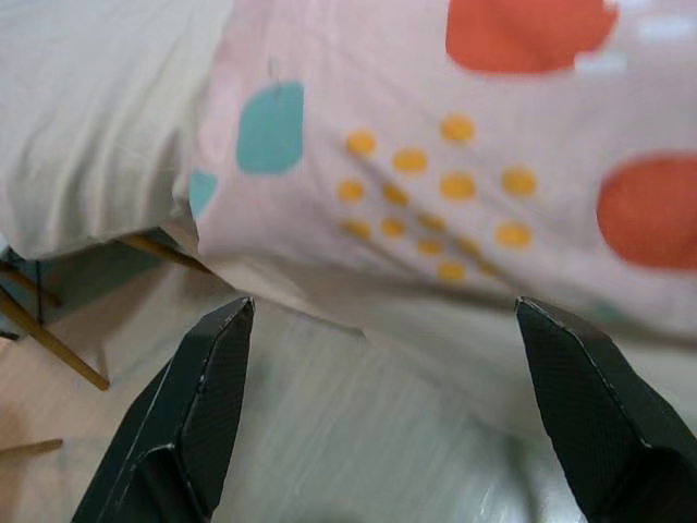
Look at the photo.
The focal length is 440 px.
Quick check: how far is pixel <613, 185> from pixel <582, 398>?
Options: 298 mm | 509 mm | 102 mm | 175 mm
102 mm

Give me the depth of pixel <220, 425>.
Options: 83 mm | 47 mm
83 mm

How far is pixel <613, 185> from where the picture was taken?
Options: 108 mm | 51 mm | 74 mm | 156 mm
156 mm

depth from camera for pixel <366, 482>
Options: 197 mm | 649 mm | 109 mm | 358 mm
649 mm

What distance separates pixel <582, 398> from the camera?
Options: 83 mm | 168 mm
83 mm

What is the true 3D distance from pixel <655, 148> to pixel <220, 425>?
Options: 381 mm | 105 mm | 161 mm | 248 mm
161 mm

